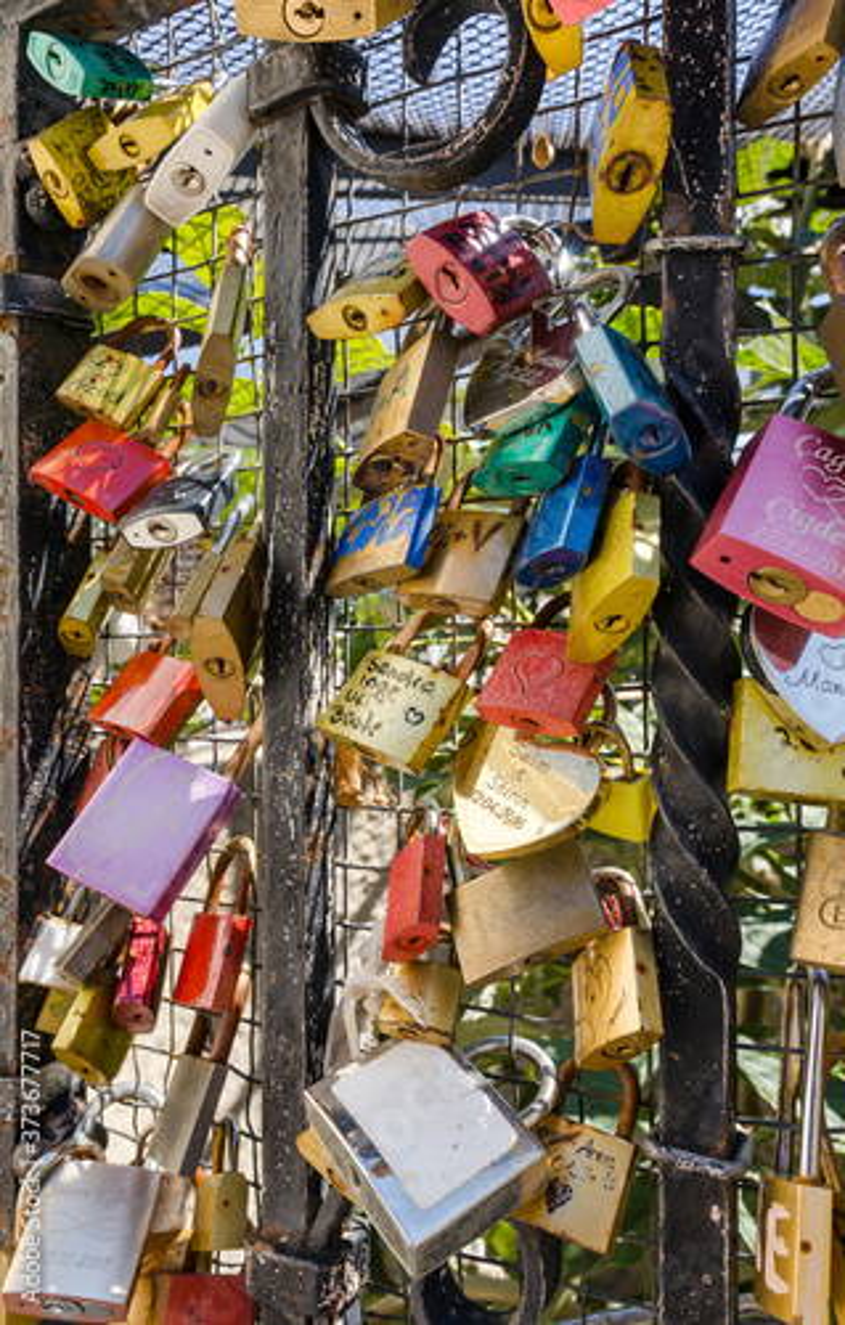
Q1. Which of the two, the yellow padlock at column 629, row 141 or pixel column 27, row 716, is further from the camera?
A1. The farther one is pixel column 27, row 716.

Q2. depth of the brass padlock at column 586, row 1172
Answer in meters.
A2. The camera is 0.45 m from the brass padlock at column 586, row 1172.

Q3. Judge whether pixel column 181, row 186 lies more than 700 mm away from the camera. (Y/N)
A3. N.

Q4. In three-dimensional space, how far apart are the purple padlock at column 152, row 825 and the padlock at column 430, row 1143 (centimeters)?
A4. Around 12 cm.

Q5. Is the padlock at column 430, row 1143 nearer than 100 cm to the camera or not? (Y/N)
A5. Y.

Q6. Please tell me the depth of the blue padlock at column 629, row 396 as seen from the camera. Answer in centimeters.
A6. The depth is 41 cm.

